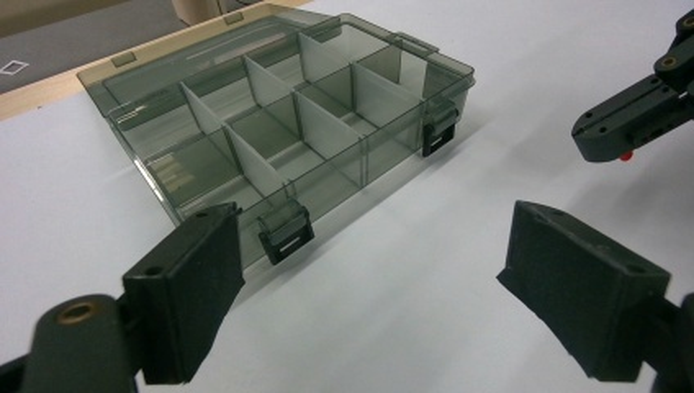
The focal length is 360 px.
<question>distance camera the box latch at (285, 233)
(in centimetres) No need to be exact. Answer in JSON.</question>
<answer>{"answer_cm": 17}</answer>
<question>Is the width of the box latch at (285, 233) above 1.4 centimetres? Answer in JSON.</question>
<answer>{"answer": true}</answer>
